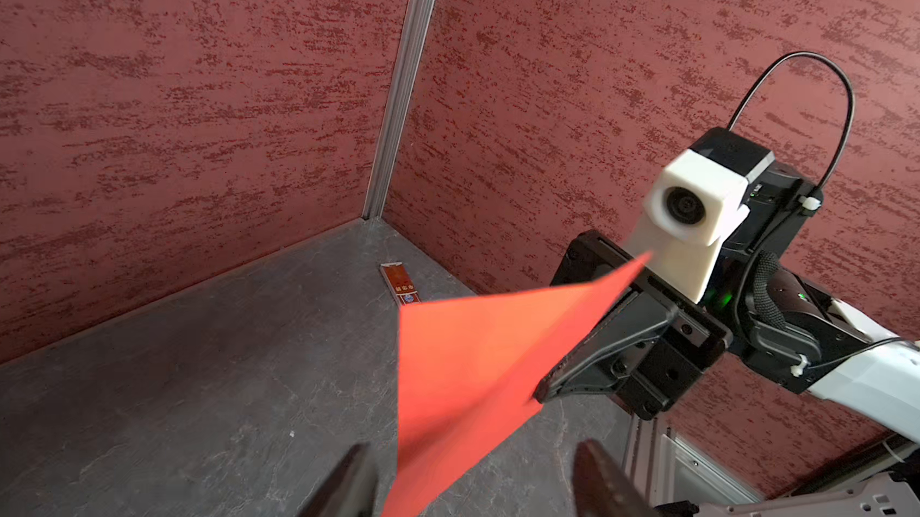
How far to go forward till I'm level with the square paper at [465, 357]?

Roughly 0.014 m ahead of the tips.

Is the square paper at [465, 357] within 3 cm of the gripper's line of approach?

Yes.

